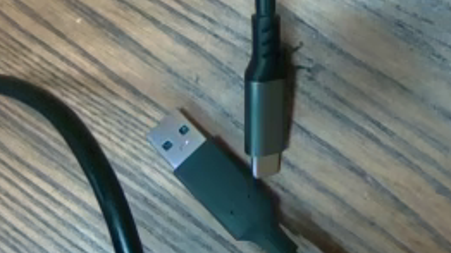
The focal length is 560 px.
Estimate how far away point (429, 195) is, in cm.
14.2
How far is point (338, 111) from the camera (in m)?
0.15
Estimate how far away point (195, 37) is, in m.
0.15
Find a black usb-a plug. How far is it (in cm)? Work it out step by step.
Position in the image: (212, 172)
Endpoints: (205, 207), (245, 169)
Span in the image = √((245 - 205)² + (207 - 169)²) = 55 px
Real span ≈ 1.5 cm
Depth = focal length × real span / span in the image = 560 × 1.5 / 55 = 15.3 cm
